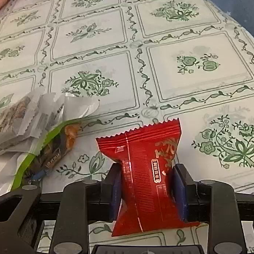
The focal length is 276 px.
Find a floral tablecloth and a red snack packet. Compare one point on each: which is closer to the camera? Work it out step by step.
Floral tablecloth: pixel (89, 34), depth ≈ 29.9 cm
Red snack packet: pixel (144, 170), depth ≈ 13.1 cm
Comparison: 13.1 < 29.9
Answer: red snack packet
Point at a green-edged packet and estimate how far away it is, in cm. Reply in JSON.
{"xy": [46, 155], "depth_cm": 18.0}
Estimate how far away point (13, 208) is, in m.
0.079
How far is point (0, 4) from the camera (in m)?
0.402
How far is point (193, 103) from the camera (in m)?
0.217
